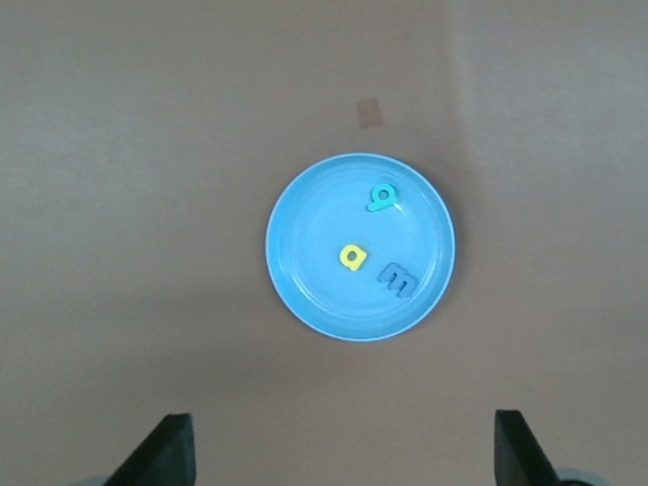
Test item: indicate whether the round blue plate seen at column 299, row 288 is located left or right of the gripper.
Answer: Left, no doubt.
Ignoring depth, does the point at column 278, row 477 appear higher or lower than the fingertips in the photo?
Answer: In the photo, the point at column 278, row 477 appears lower than the fingertips.
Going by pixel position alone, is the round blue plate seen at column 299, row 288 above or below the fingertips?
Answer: In the image, the round blue plate seen at column 299, row 288 is above the fingertips.
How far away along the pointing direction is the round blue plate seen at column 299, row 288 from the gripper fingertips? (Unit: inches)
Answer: Close to 15in.
